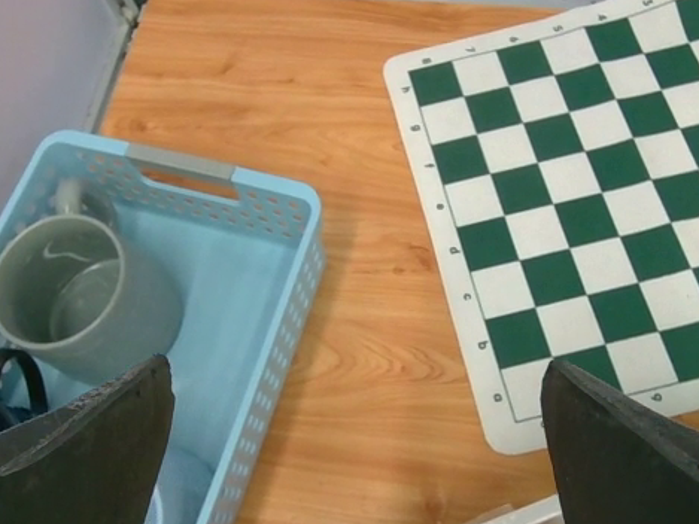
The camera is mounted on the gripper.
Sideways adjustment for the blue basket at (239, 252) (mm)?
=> Left 93 millimetres.
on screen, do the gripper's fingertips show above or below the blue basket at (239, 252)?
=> Below.
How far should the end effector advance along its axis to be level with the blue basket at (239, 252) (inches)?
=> 9.9 inches.
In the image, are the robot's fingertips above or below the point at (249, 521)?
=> Above.
